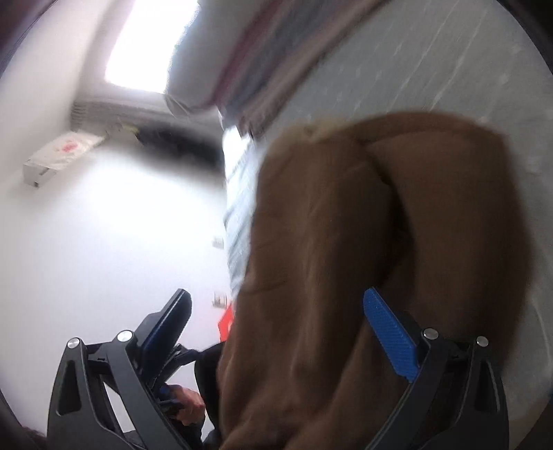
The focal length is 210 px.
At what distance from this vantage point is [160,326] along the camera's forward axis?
0.075 meters

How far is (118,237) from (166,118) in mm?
1516

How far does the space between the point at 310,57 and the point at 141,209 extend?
5.911 ft

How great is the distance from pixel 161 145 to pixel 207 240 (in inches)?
53.17

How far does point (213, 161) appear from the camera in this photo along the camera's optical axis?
2455mm

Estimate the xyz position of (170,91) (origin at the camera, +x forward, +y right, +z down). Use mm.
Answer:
(569, -379, -511)

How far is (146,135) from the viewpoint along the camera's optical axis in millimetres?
2003

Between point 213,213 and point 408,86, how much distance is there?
7.054ft

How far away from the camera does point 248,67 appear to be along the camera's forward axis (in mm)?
565

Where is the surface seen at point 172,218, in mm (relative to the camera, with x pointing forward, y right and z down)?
(1820, -962, -143)

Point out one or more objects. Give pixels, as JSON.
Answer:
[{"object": "garment", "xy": [363, 260]}]

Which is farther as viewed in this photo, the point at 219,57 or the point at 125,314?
the point at 125,314

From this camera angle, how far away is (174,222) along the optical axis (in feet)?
5.938

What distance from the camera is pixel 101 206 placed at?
4.495ft

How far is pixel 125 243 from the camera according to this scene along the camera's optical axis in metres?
1.393

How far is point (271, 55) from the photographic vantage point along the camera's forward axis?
0.515 m

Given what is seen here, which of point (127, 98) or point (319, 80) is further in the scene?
point (127, 98)

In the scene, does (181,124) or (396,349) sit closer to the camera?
(396,349)
